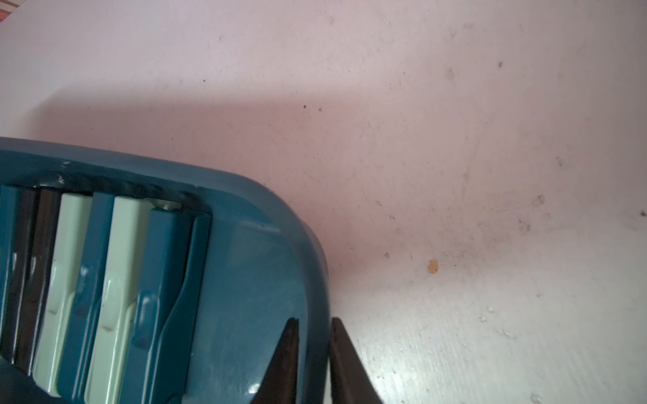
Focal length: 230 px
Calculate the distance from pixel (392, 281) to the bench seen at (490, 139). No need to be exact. It's about 10cm.
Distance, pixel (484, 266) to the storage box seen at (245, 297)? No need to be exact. Roughly 15cm in a straight line.
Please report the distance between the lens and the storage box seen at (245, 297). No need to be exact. Approximately 16cm.
